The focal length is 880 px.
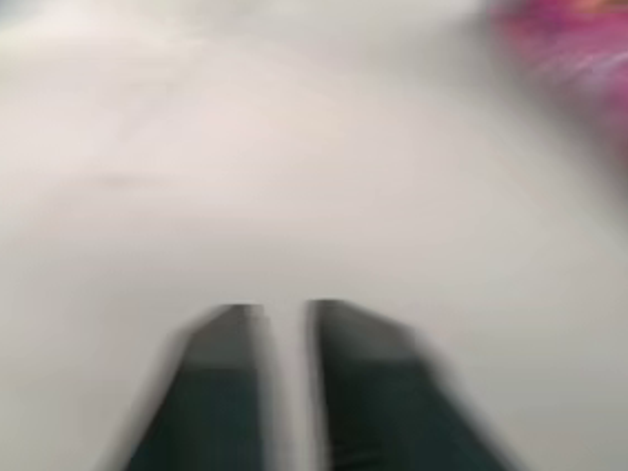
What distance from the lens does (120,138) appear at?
33.5cm

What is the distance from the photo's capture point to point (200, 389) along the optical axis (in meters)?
0.074

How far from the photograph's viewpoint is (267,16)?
0.392 m

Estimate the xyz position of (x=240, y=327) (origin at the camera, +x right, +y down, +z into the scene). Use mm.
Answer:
(-7, 9, 86)

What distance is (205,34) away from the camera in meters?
0.384

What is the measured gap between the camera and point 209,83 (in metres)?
0.360

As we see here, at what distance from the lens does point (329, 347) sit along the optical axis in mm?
84

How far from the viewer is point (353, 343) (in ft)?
0.271

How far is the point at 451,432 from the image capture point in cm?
7.3

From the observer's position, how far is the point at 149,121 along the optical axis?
343 millimetres
